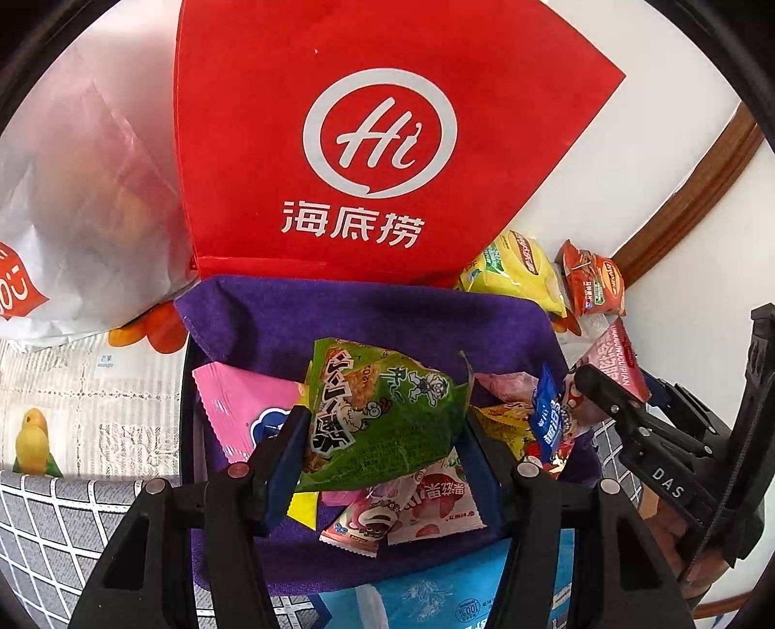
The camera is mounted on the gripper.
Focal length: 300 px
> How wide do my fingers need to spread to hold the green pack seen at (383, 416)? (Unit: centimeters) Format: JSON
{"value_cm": 5.2}
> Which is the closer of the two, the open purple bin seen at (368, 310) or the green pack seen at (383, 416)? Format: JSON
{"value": "green pack"}
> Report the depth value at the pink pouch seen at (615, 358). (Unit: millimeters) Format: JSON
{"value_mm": 149}
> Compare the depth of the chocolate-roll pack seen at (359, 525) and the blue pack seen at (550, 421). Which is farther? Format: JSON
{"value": "blue pack"}
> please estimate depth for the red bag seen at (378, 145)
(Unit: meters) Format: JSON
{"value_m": 0.138}
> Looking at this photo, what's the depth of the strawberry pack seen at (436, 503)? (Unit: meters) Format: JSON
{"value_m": 0.165}
